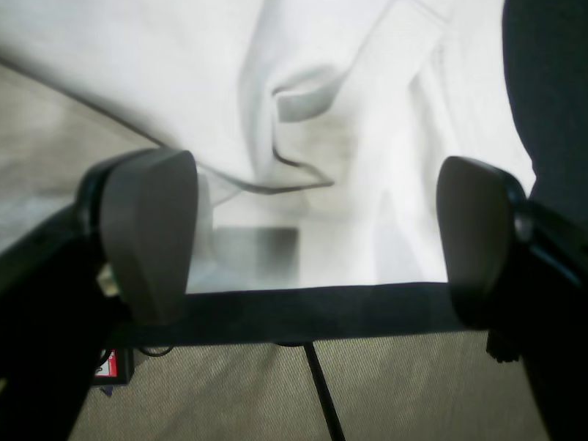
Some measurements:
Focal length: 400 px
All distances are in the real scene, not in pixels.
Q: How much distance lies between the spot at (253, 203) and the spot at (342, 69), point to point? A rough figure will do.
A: 62 mm
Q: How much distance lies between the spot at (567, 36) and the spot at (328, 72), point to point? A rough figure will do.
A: 111 mm
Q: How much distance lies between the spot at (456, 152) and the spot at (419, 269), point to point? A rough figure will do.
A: 54 mm
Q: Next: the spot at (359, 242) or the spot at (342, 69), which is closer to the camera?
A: the spot at (342, 69)
